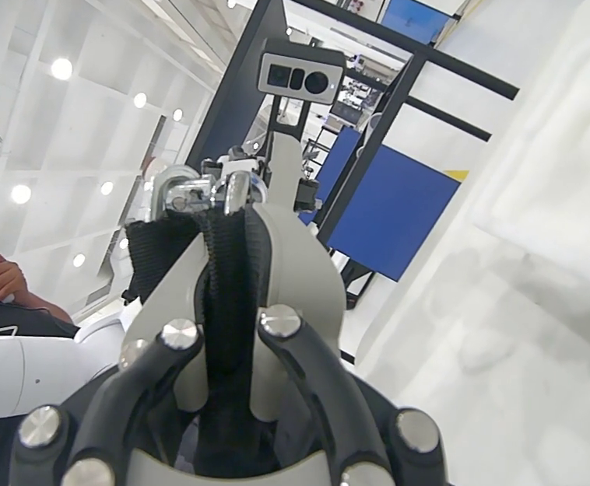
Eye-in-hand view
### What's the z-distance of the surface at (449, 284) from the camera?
477 mm

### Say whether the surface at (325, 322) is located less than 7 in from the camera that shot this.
Yes

